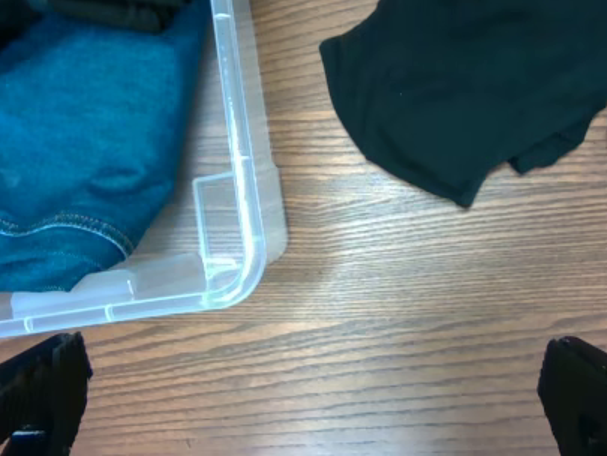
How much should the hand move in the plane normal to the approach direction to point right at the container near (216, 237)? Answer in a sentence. Shift 8 cm left and 13 cm down.
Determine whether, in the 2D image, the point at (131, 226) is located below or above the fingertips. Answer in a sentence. In the 2D image, the point at (131, 226) is above the fingertips.
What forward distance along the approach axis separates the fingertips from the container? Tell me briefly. Still 26 cm.
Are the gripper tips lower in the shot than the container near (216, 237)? Yes.
